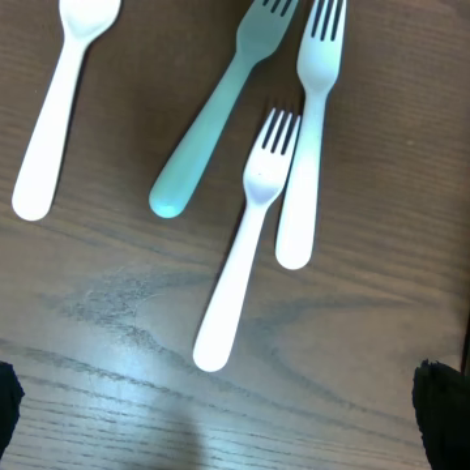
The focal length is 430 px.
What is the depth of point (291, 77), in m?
0.256
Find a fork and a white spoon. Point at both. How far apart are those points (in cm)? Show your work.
Fork: pixel (270, 156), depth ≈ 25.4 cm
White spoon: pixel (82, 26), depth ≈ 24.1 cm
Gap in the image plane ≈ 13.1 cm
Depth gap = 25.4 − 24.1 = 1.3 cm
Straight-line distance = √(gap in the image plane² + depth gap²) = √(13.1² + 1.3²) = 13.2 cm
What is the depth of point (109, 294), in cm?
25.7
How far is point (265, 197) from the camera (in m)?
0.254
